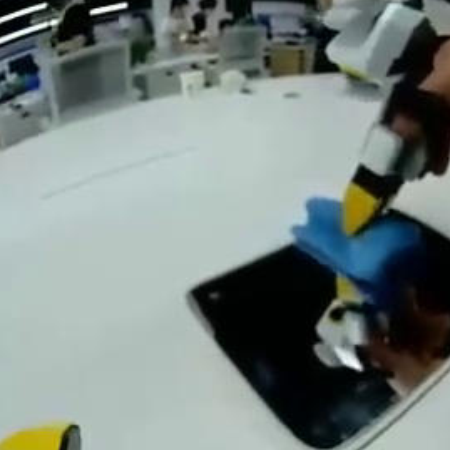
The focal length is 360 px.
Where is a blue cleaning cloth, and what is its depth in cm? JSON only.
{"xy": [380, 260], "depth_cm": 25.8}
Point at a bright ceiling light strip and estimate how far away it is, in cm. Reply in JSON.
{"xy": [35, 9], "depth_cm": 282.2}
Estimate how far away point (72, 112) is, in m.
1.541
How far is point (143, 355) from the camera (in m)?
0.224
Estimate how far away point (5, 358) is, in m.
0.218
